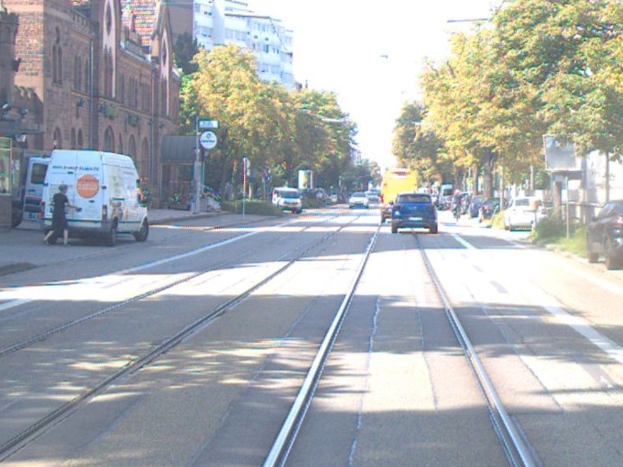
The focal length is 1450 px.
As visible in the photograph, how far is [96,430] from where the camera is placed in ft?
30.4

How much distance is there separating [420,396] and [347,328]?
529 cm

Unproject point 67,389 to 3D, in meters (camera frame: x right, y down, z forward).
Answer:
(-1.84, 1.12, 11.28)

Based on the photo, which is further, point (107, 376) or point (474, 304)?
point (474, 304)

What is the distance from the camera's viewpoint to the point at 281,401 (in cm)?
1050

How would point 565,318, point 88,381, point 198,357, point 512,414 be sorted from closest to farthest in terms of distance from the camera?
1. point 512,414
2. point 88,381
3. point 198,357
4. point 565,318

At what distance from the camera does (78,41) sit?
6607 cm

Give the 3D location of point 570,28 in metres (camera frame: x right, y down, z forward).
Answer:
(8.75, -6.61, 48.41)

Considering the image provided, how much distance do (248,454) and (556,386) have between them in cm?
361

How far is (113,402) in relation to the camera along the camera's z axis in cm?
1038

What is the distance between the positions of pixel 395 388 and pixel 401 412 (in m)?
1.24

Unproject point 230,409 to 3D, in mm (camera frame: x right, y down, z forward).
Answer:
(-552, 1158, 10163)

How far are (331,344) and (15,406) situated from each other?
16.6 feet

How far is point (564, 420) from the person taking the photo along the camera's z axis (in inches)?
379

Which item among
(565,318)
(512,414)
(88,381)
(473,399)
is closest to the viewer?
(512,414)

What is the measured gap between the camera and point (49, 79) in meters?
60.6

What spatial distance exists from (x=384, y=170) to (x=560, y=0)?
22871 mm

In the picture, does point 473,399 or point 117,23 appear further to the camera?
point 117,23

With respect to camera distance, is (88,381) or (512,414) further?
(88,381)

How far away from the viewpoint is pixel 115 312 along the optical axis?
18.2 meters

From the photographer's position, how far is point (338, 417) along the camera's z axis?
32.0 feet

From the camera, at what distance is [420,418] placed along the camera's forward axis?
980 cm

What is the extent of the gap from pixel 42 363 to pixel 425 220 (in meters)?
42.9
